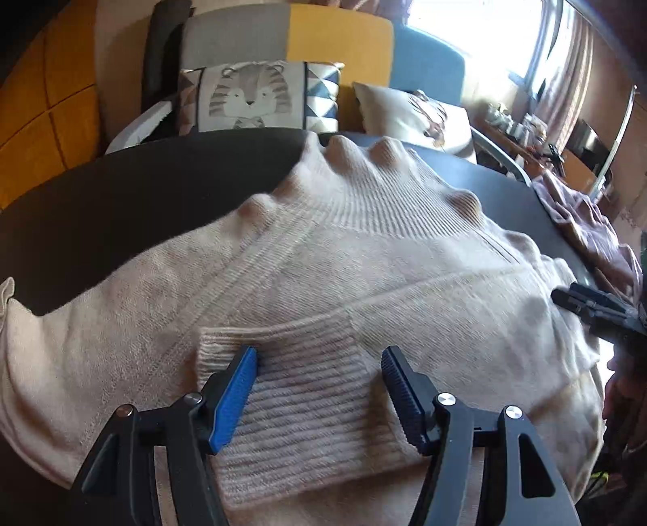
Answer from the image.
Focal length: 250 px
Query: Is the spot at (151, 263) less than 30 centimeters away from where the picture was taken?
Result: Yes.
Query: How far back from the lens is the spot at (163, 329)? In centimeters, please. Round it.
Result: 13
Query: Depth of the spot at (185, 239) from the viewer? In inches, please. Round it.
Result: 6
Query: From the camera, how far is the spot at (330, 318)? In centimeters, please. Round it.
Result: 14
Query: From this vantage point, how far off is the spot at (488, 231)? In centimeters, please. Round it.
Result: 23
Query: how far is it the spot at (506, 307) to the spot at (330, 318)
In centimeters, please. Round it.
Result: 15
